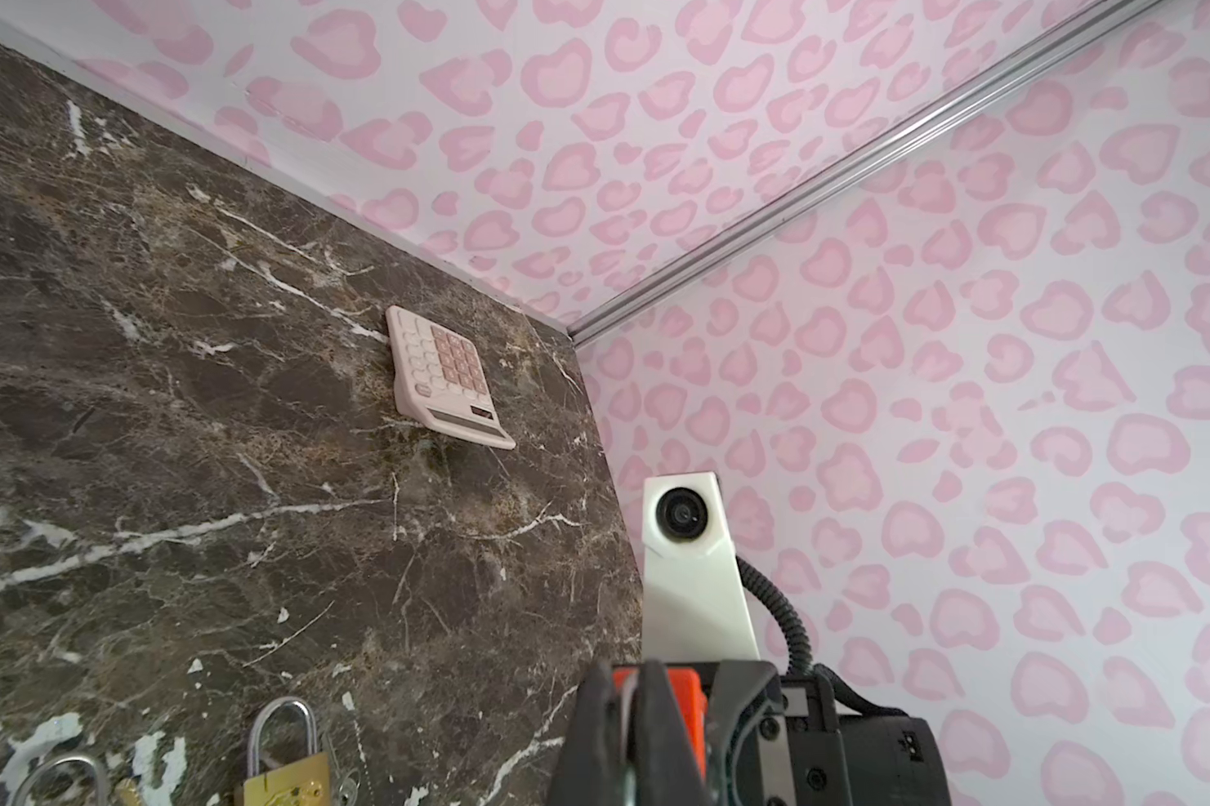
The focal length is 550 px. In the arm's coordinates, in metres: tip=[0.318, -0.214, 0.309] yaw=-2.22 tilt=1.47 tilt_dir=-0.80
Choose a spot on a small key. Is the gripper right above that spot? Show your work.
Small key: at (342, 785)
Where the gripper would land: below the image
Offset right in the image: about 0.150 m
Offset up in the image: about 0.085 m
Image right, in the arm's axes = (cos(yaw), sin(yaw)) = (cos(-2.22), sin(-2.22)) = (-0.605, -0.797)
Image up, in the arm's axes = (-sin(yaw), cos(yaw)) = (0.797, -0.605)
Move = offset right * image right + offset up * image up = 0.150 * (-0.605, -0.797) + 0.085 * (0.797, -0.605) = (-0.023, -0.171) m
Target = tip + move = (0.318, -0.214) + (-0.023, -0.171) = (0.295, -0.385) m
Distance to move = sqrt((-0.023)^2 + (-0.171)^2) = 0.173 m
Lined up (within 0.02 m)? 0.173 >= 0.02, so no
